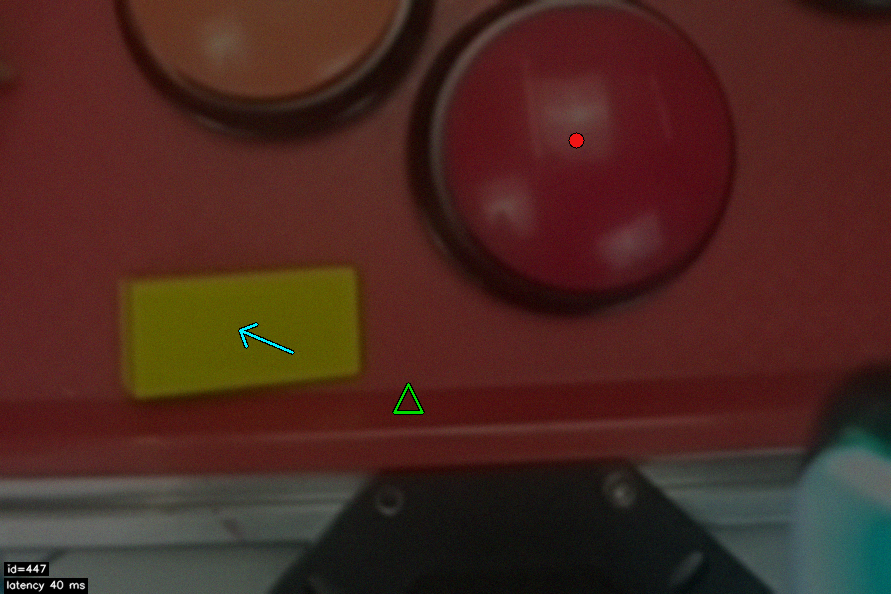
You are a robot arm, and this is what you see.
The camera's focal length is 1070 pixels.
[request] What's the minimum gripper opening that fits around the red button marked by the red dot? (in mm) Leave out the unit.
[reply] 82
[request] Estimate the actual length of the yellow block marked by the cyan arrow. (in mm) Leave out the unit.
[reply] 63
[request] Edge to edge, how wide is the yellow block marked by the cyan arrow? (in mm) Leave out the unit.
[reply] 30
